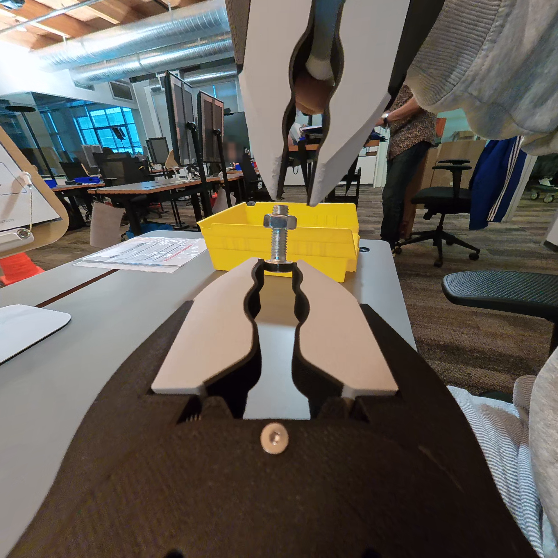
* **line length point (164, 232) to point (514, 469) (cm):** 90.6
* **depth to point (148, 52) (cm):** 477.9
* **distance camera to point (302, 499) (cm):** 4.2
